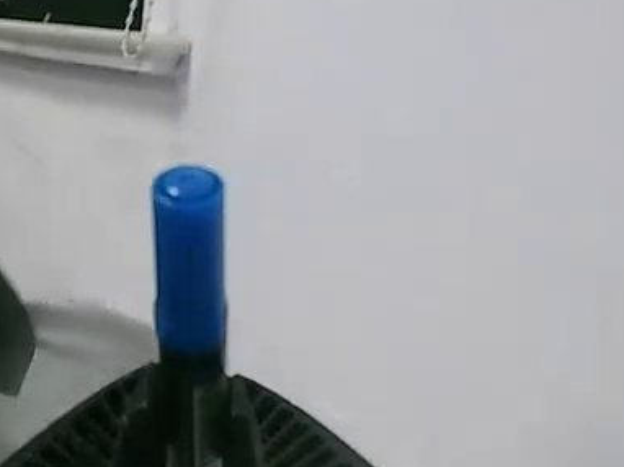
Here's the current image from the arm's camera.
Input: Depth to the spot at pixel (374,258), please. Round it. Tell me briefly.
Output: Measured from the camera, the spot at pixel (374,258) is 51 cm away.
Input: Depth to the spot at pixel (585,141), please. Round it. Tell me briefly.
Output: Measured from the camera, the spot at pixel (585,141) is 41 cm away.
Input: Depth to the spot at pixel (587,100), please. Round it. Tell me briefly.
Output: Measured from the camera, the spot at pixel (587,100) is 41 cm away.
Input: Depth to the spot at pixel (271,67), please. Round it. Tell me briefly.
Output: Measured from the camera, the spot at pixel (271,67) is 53 cm away.
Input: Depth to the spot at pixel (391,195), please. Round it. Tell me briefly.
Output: Measured from the camera, the spot at pixel (391,195) is 49 cm away.
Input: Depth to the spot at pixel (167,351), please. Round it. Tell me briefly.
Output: Measured from the camera, the spot at pixel (167,351) is 12 cm away.
